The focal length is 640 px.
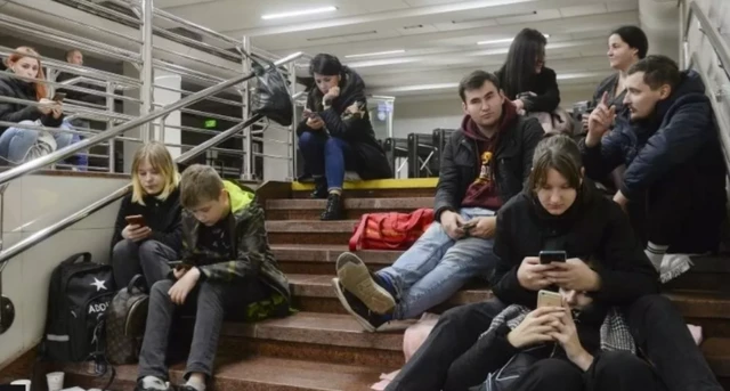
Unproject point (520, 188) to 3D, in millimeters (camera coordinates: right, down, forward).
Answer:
(654, -29, 2670)

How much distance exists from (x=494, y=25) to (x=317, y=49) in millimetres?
2693

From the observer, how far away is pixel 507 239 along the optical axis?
6.91 ft

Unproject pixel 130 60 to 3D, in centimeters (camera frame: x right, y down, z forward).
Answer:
(-129, -74, 349)

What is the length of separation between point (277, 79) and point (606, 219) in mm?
2636

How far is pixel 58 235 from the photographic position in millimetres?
2883

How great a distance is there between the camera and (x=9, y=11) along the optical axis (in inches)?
251

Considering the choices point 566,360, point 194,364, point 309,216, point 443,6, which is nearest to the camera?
point 566,360

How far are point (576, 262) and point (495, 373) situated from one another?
41cm

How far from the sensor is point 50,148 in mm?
3344

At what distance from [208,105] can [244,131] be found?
28.2 ft

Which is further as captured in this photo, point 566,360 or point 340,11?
point 340,11

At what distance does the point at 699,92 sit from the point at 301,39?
23.5 feet

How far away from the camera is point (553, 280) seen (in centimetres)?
191

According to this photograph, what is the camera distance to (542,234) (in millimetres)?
2023

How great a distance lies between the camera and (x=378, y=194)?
398cm

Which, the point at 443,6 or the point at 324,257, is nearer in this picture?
the point at 324,257

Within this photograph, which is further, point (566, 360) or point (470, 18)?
point (470, 18)

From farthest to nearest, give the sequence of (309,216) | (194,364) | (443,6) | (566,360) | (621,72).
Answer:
(443,6), (309,216), (621,72), (194,364), (566,360)

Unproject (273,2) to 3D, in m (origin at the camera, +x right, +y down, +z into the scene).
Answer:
(-1.10, -2.31, 7.62)

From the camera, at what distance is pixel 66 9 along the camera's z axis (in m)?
6.98

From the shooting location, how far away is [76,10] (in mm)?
7055

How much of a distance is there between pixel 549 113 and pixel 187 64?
6.62 metres
